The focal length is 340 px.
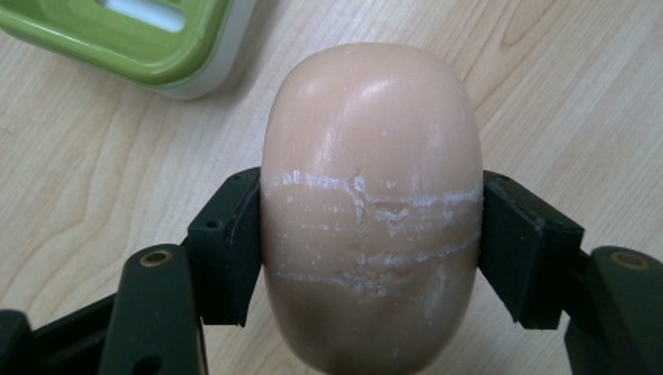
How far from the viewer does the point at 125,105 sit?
15.7 centimetres

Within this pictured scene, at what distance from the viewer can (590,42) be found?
14.4 cm

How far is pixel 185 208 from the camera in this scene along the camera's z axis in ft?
0.515

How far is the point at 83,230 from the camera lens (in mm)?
161

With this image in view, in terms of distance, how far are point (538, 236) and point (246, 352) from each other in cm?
14.2

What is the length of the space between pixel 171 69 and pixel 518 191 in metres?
0.116

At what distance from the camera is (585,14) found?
0.471 ft

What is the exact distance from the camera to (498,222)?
0.079 metres

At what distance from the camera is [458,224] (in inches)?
2.83

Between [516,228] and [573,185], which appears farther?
[573,185]

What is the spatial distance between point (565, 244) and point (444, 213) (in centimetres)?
2.4

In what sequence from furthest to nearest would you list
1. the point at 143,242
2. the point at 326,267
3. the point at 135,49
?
the point at 143,242, the point at 135,49, the point at 326,267

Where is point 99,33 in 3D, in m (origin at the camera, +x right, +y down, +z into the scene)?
(-0.096, -0.064, 0.139)

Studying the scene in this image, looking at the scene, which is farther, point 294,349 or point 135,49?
point 135,49

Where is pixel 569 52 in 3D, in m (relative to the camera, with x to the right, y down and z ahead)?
(0.103, -0.058, 0.145)

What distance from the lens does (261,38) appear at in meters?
0.151

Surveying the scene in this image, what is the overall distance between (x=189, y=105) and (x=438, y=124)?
0.404ft

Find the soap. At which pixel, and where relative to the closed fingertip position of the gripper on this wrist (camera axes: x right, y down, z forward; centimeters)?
(369, 203), offset (-0.2, -0.4, -4.6)
